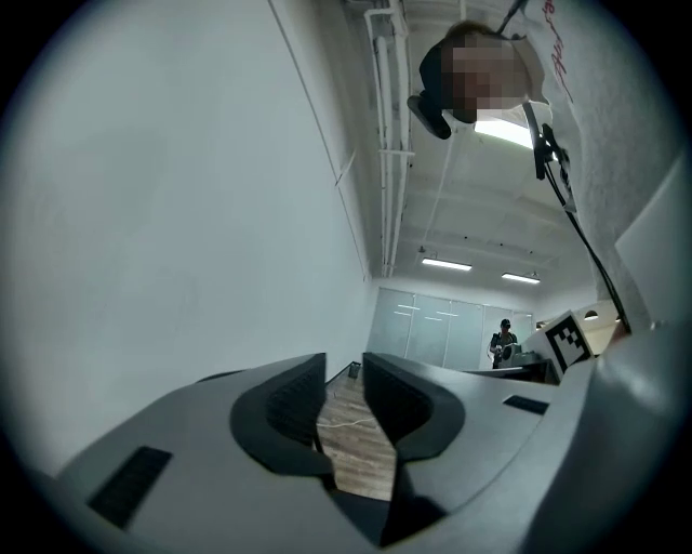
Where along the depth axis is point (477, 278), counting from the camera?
Its depth is about 4266 mm.
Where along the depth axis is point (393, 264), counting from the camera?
Its depth is about 3926 mm.
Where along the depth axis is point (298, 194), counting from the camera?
Its depth is about 906 mm.
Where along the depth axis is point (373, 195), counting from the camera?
Its depth is about 2904 mm.
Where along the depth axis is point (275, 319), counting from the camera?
Its depth is about 907 mm.
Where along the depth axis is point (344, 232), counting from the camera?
Its depth is about 1814 mm.
